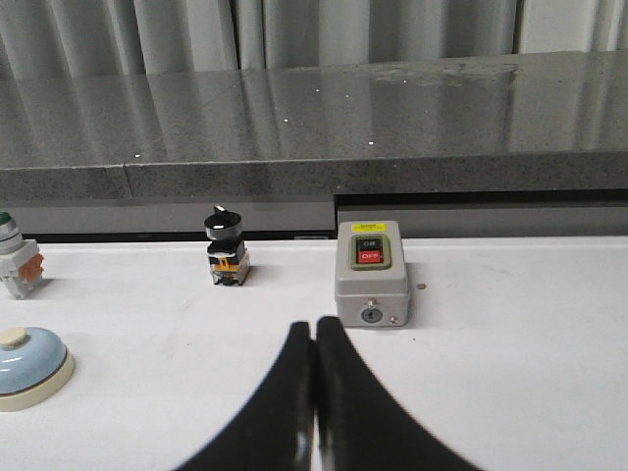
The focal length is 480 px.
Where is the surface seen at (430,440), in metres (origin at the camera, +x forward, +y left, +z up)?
(0.067, -0.016, -0.030)

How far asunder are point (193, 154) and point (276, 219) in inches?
4.50

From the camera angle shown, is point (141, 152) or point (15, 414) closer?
point (15, 414)

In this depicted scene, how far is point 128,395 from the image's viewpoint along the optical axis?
0.349 m

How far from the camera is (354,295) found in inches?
14.90

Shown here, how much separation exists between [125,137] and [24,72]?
735 mm

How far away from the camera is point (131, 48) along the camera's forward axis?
3.563 feet

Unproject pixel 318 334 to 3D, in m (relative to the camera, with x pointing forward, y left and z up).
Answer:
(0.103, -0.002, -0.023)

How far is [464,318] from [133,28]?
38.88 inches

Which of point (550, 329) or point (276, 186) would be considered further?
point (276, 186)

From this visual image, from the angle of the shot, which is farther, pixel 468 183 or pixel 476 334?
pixel 468 183

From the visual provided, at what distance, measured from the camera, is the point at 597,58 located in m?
0.896

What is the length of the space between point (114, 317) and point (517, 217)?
0.408 meters

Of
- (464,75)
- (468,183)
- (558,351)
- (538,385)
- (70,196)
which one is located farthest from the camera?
(464,75)

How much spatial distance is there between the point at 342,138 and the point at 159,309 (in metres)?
0.270

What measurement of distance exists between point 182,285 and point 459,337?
0.262 m

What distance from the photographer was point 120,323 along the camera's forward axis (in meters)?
0.427

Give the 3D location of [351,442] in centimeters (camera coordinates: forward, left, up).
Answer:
(6.6, -0.6, -3.0)

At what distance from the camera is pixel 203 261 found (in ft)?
1.677

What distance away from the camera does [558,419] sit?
306 mm

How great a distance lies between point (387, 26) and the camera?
104.4cm

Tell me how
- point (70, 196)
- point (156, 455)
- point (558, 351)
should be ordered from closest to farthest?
point (156, 455)
point (558, 351)
point (70, 196)

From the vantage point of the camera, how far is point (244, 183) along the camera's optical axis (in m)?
0.507
